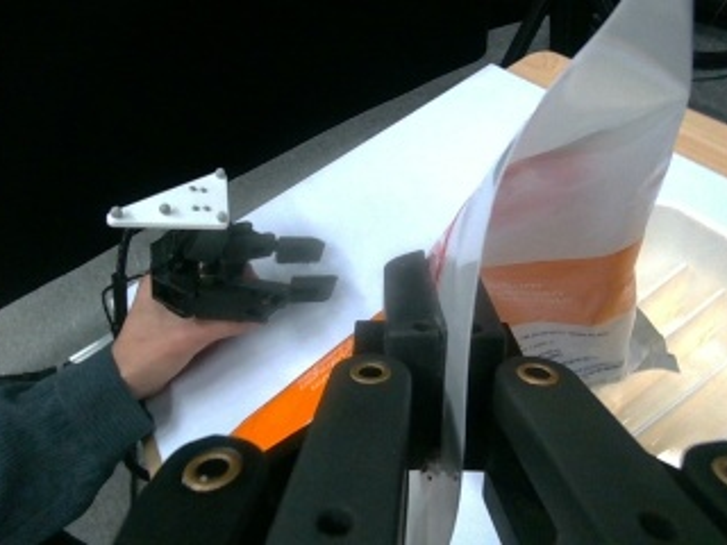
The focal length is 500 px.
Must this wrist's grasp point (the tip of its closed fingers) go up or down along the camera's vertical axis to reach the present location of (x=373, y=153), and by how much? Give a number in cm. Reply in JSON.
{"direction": "up", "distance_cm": 13.9}

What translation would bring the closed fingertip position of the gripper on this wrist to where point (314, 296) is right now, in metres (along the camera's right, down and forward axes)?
(-0.051, 0.013, 0.288)

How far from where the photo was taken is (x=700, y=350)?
11.96 inches

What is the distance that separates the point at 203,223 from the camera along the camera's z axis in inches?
12.73

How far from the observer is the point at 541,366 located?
0.074 metres

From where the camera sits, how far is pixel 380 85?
1.495 meters

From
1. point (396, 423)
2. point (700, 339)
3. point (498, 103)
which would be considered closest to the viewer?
point (396, 423)

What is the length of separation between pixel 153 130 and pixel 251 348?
3.340ft

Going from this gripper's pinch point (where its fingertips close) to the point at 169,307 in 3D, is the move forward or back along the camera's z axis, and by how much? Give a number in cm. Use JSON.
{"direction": "forward", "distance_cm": 24.5}

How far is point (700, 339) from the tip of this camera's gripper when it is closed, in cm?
27.6

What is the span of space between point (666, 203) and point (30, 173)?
1316 mm

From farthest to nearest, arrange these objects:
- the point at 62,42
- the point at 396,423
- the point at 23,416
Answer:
the point at 62,42 → the point at 23,416 → the point at 396,423

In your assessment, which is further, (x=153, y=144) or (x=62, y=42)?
(x=153, y=144)

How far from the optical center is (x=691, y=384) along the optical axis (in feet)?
1.015

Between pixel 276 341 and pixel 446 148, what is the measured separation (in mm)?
268

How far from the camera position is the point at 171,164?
1332mm

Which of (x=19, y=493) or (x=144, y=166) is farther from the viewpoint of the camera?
(x=144, y=166)

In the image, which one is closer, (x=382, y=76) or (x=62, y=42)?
(x=62, y=42)

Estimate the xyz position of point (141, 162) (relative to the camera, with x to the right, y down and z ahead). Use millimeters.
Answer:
(-571, -285, 1286)

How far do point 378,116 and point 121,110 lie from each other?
0.790m

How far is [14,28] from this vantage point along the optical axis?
971 millimetres

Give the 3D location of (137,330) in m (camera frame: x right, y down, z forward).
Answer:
(-0.170, 0.044, 0.375)

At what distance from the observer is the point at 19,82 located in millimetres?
1037

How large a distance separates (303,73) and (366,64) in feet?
0.653

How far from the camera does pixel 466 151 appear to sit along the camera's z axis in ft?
1.665

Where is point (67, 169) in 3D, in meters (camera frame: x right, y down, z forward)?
(-0.716, -0.250, 1.206)
